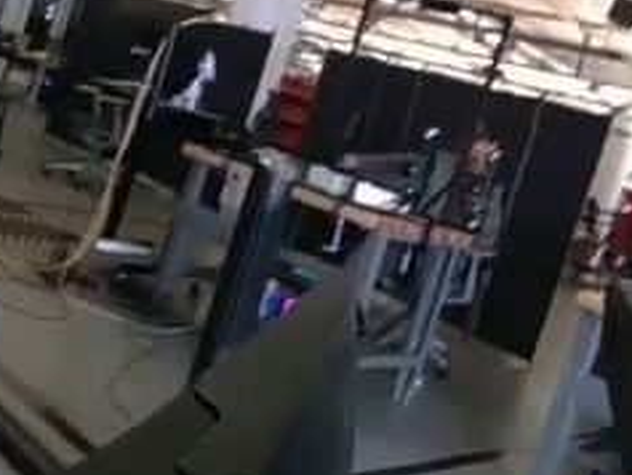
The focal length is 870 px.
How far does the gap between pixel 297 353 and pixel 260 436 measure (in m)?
0.015

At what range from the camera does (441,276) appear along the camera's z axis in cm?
377.1

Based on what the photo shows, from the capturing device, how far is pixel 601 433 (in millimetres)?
3212

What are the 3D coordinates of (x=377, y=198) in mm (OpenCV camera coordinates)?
(258, -162, 3515)

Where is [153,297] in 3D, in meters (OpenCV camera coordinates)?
(-0.766, 0.280, 4.230)

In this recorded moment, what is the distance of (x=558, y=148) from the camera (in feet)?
14.412

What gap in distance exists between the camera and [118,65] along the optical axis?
4.657 metres

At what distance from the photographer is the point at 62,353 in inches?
133.49

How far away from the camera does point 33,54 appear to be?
16.434ft

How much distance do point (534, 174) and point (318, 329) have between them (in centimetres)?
450.5

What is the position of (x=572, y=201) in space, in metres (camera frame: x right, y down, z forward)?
(1.326, -0.187, 4.353)

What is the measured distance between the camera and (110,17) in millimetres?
4740

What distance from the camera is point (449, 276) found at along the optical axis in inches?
152.00

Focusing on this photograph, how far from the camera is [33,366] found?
3.157m

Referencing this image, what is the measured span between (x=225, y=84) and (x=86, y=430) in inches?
78.31
